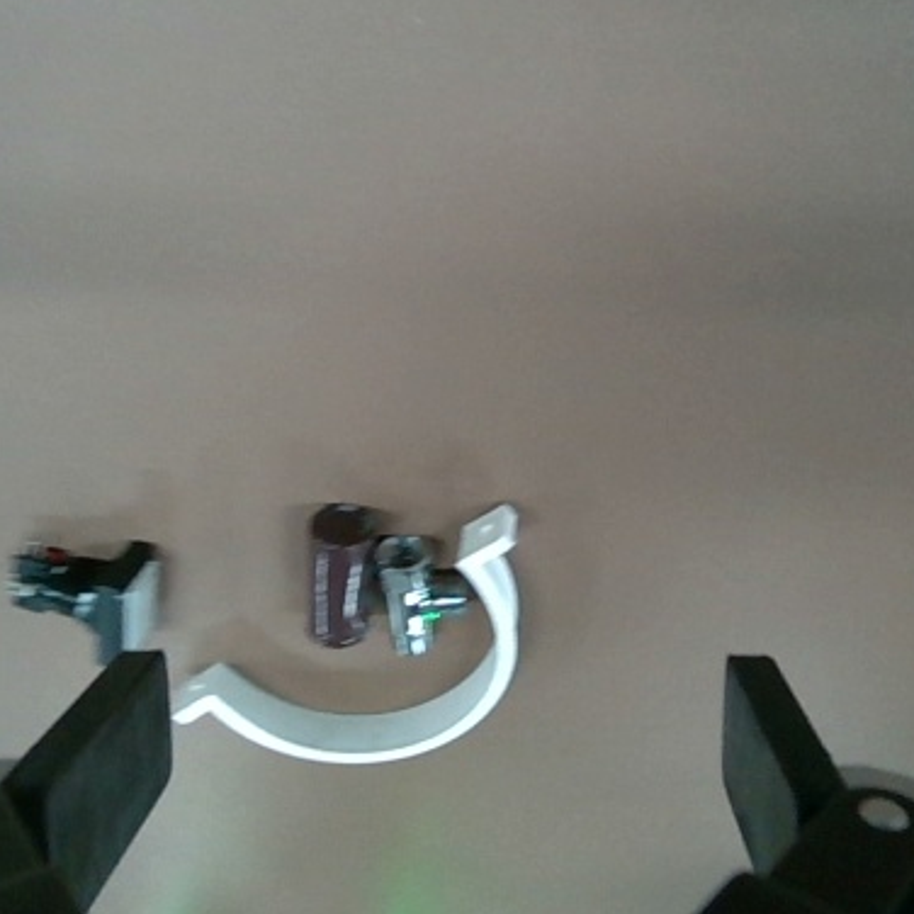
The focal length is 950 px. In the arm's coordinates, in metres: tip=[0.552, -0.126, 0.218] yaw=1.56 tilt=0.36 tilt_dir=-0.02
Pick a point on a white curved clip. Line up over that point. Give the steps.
White curved clip: pixel (348, 740)
Going straight down, the gripper lands at: (478, 262)
Gap right in the image ~ -0.073 m
Gap up in the image ~ -0.252 m
Image right, in the arm's axes = (cos(yaw), sin(yaw)) = (cos(1.56), sin(1.56)) = (0.011, 1.000)
Image up, in the arm's axes = (-sin(yaw), cos(yaw)) = (-1.000, 0.011)
Move = gap right * image right + gap up * image up = -0.073 * (0.011, 1.000) + (-0.252) * (-1.000, 0.011) = (0.251, -0.076) m
Target = tip + move = (0.552, -0.126) + (0.251, -0.076) = (0.803, -0.202) m
Distance to move = sqrt(0.251**2 + (-0.076)**2) = 0.262 m
Already lined up (within 0.02 m)? 0.262 >= 0.02, so no
